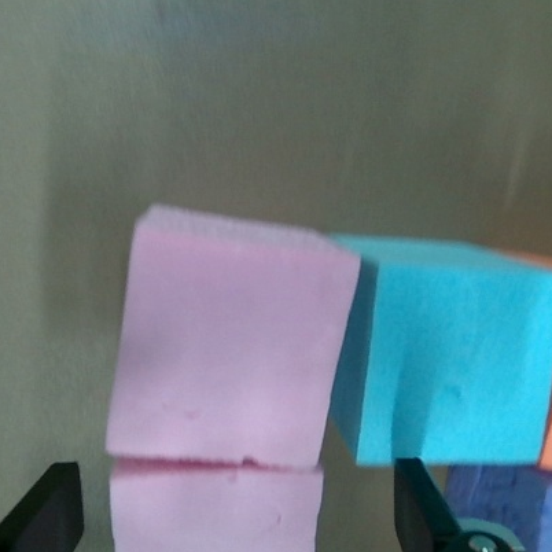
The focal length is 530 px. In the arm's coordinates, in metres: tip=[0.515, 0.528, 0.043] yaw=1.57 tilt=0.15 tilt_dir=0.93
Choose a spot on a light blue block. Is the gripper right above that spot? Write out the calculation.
Light blue block: at (451, 356)
Going straight down, the gripper lands at: (240, 467)
Gap right in the picture ≈ 0.059 m
Gap up in the picture ≈ 0.038 m
Picture right, in the arm's axes = (cos(yaw), sin(yaw)) = (cos(1.57), sin(1.57)) = (0.001, 1.000)
Picture up, in the arm's axes = (-sin(yaw), cos(yaw)) = (-1.000, 0.001)
Move = gap right × picture right + gap up × picture up = 0.059 × (0.001, 1.000) + 0.038 × (-1.000, 0.001) = (-0.038, 0.059) m
Goal = tip + move = (0.515, 0.528) + (-0.038, 0.059) = (0.477, 0.587) m
Distance to move = √((-0.038)² + 0.059²) = 0.070 m
Lined up (within 0.02 m)? 0.070 ≥ 0.02, so no
